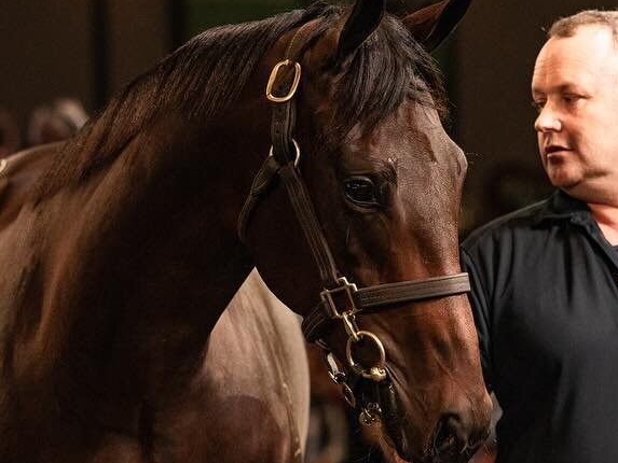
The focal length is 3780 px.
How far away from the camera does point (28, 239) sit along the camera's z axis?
5.89m

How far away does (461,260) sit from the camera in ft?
15.5

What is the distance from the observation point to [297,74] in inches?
179

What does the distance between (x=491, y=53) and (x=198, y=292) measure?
19.5 m

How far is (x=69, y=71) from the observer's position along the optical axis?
23.1m

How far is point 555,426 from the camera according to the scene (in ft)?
15.4

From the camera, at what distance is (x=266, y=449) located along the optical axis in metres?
5.65

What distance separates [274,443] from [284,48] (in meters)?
1.09

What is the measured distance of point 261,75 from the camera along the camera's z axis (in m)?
4.82

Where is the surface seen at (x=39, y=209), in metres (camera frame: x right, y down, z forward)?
(-0.42, -0.03, 5.90)

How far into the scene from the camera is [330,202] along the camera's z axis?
440 centimetres

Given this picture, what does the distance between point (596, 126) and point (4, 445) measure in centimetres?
135

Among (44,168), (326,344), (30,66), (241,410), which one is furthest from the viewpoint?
(30,66)

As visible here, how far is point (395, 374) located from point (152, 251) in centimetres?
103

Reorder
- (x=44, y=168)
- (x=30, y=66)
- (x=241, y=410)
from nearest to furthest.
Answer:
1. (x=241, y=410)
2. (x=44, y=168)
3. (x=30, y=66)

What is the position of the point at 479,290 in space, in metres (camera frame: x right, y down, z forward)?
(0.22, 0.08, 4.84)

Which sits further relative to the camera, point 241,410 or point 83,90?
point 83,90

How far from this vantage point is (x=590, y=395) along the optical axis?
466 centimetres

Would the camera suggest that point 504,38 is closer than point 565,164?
No

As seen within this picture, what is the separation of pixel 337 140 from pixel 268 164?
0.19 m

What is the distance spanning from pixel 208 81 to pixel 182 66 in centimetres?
17

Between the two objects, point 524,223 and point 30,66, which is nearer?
point 524,223

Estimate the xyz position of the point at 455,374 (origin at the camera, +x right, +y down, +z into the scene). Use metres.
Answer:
(0.16, 0.16, 4.15)
